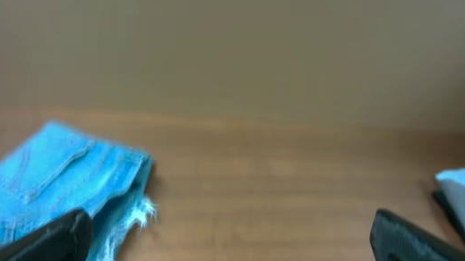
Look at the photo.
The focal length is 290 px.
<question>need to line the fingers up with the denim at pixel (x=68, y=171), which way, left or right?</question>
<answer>Left.</answer>
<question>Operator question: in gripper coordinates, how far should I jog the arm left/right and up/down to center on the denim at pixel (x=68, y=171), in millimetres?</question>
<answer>Left: 253 millimetres / down: 191 millimetres.</answer>
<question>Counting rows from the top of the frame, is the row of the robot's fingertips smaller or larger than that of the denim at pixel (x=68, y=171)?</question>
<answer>Larger.</answer>
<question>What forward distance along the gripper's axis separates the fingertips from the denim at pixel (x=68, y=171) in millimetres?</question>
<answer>292 millimetres.</answer>
